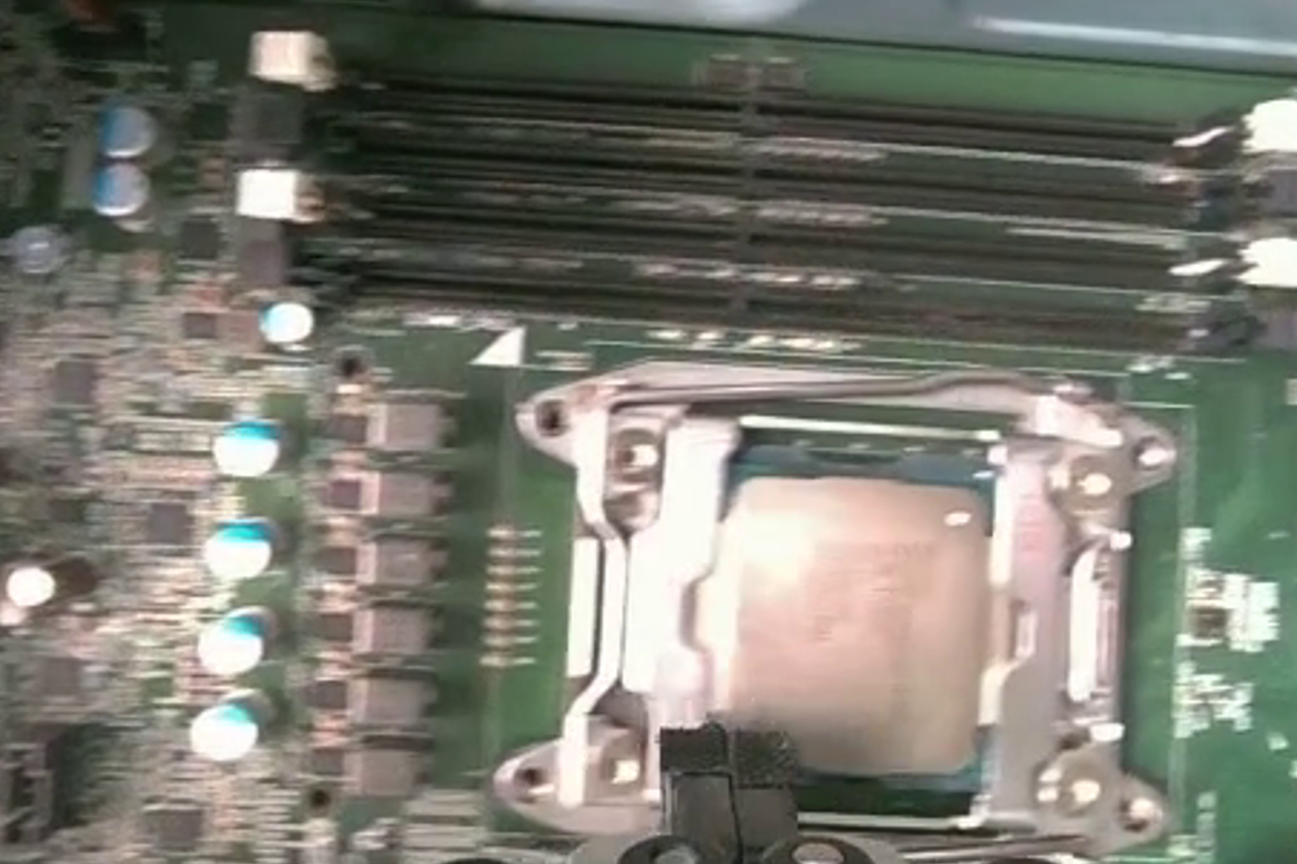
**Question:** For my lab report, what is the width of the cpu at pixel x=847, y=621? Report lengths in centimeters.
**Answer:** 4.4 cm.

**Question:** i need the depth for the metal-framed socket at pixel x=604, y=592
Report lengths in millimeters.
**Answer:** 175 mm.

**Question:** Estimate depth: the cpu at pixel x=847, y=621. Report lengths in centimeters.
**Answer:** 17.2 cm.

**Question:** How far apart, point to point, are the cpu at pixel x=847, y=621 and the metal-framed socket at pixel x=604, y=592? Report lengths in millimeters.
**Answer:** 37 mm.

